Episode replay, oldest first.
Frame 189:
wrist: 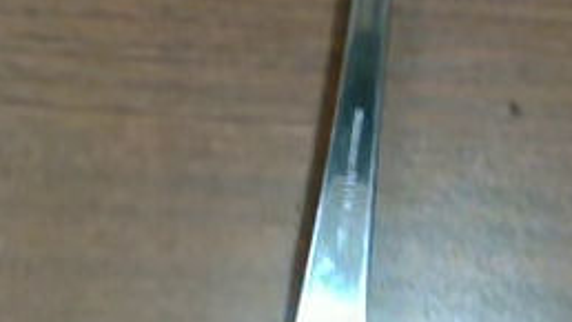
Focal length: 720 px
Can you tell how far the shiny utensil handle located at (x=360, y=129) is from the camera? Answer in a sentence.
By my estimate, the shiny utensil handle located at (x=360, y=129) is 167 mm from the camera.
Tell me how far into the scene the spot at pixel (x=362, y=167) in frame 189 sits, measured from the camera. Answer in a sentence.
The depth of the spot at pixel (x=362, y=167) in frame 189 is 170 mm.
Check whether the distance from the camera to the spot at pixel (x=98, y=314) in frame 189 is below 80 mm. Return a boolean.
false
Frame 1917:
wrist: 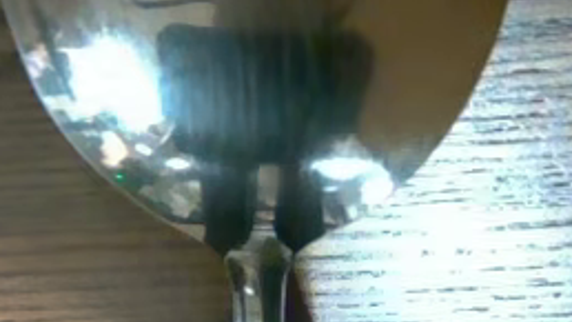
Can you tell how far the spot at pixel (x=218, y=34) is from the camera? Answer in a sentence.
Seen from the camera, the spot at pixel (x=218, y=34) lies at a depth of 66 mm.
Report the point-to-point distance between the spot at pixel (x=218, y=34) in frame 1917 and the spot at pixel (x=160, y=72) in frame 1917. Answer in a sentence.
The spot at pixel (x=160, y=72) in frame 1917 lies at a distance from the spot at pixel (x=218, y=34) in frame 1917 of about 7 mm.
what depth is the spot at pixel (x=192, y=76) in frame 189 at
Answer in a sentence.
The camera is separated from the spot at pixel (x=192, y=76) in frame 189 by 162 mm.
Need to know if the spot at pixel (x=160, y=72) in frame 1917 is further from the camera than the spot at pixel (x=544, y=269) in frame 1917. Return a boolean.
false
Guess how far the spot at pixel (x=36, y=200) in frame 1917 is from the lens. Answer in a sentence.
The estimated depth of the spot at pixel (x=36, y=200) in frame 1917 from the camera is 82 mm.
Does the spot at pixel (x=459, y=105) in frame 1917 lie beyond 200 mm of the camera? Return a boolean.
false
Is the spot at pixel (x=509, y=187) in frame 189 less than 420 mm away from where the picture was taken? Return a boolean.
true
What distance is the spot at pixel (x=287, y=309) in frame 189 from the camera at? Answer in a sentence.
The spot at pixel (x=287, y=309) in frame 189 is at a depth of 182 mm.
